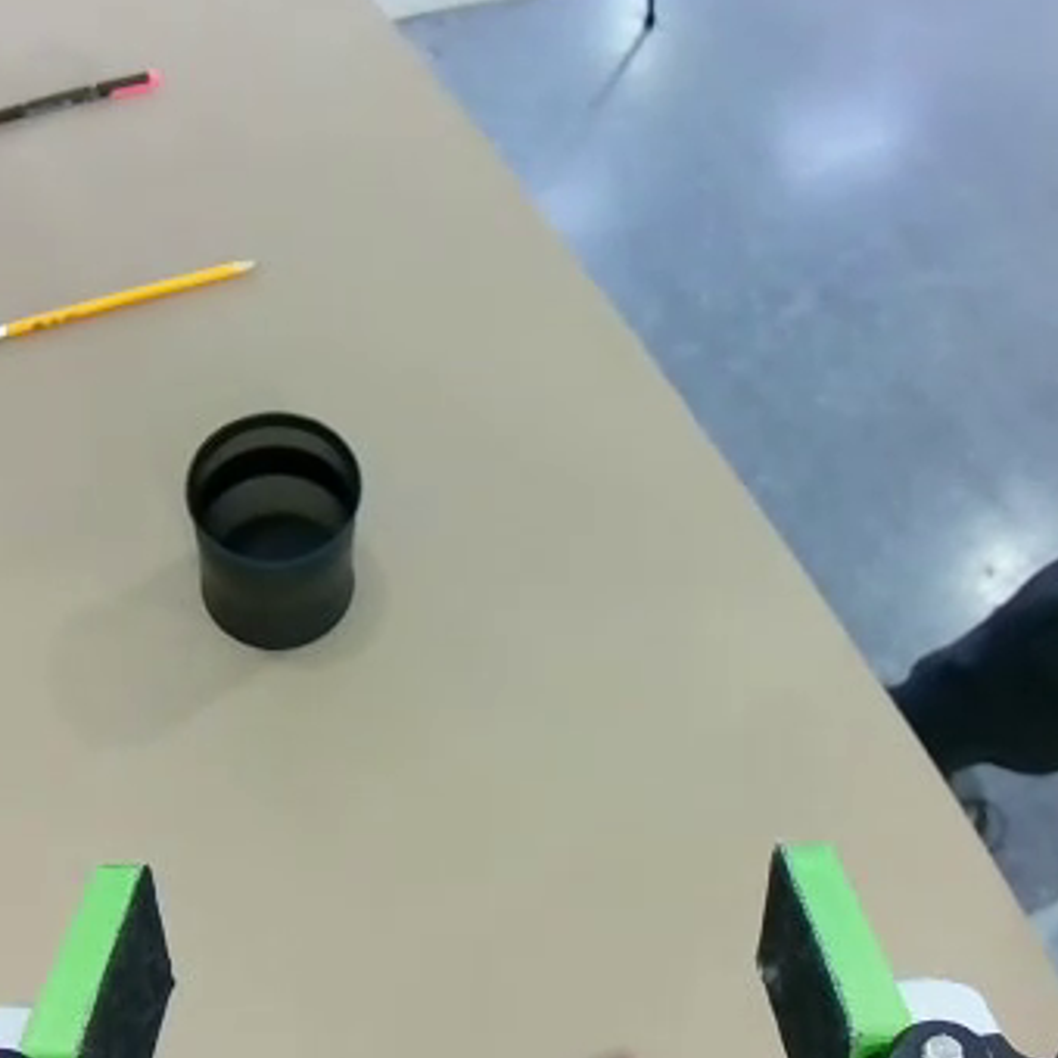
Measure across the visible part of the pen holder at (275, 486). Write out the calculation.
Real span ≈ 12.0 cm
Opposite edges: (273, 415), (273, 648)
Span in the image = 648 − 415 = 233 px
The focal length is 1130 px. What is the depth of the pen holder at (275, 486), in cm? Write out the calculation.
Depth = focal length × real span ÷ span in the image = 1130 × 12.0 ÷ 233 = 58.2 cm
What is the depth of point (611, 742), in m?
0.581
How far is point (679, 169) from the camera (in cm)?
218.9
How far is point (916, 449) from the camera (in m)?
1.908
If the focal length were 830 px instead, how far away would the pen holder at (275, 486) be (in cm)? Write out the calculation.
Depth = focal length × real span ÷ span in the image = 830 × 12.0 ÷ 233 = 42.7 cm
